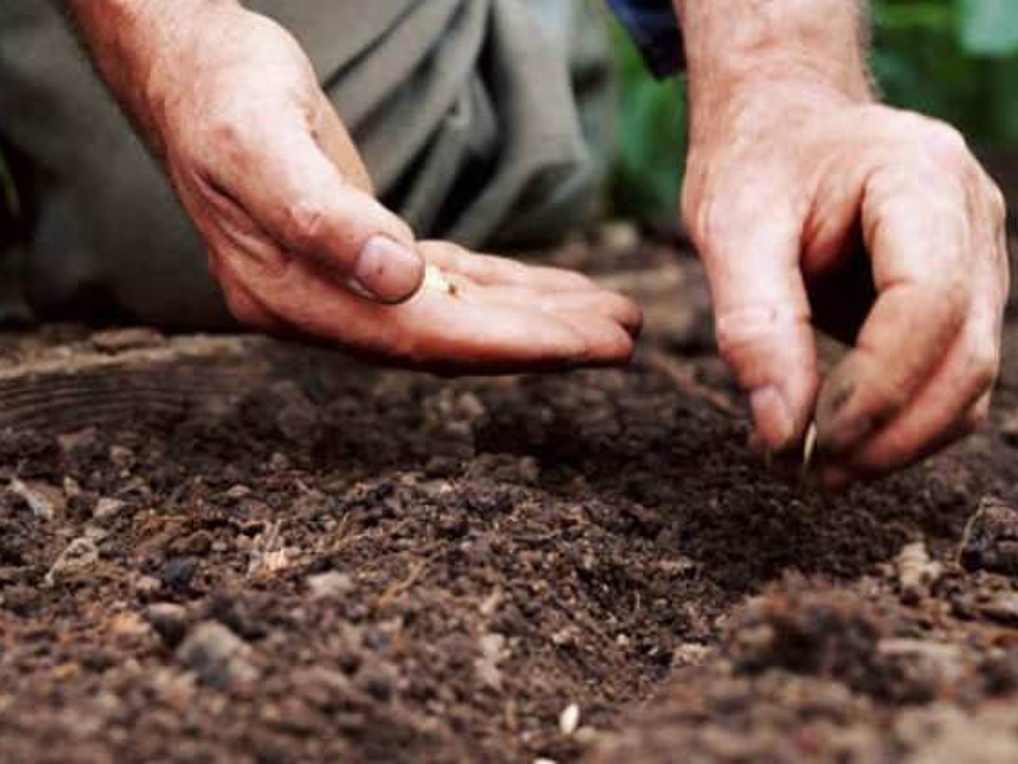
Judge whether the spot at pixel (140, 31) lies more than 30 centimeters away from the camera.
Yes.
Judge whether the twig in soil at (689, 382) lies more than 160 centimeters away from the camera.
No.
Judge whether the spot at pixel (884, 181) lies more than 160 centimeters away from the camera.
No.
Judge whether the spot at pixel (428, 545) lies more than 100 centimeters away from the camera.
No.
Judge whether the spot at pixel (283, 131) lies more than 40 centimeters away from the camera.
Yes.
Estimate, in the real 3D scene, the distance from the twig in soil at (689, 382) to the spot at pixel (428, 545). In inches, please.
11.0
